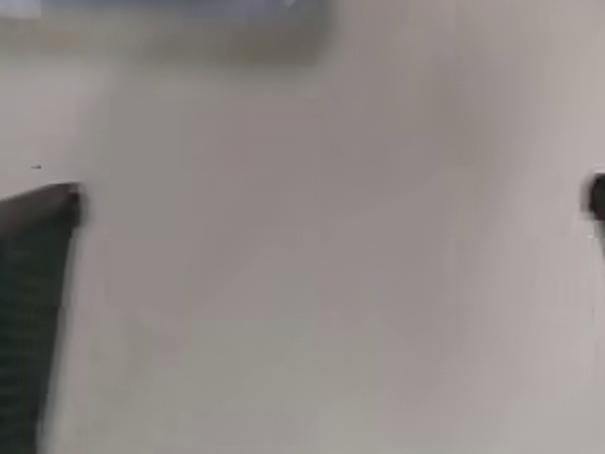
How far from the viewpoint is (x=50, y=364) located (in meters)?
0.09

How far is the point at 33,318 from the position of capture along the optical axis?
0.08 m

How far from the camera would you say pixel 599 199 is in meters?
0.10

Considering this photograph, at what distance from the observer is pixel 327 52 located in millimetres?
201
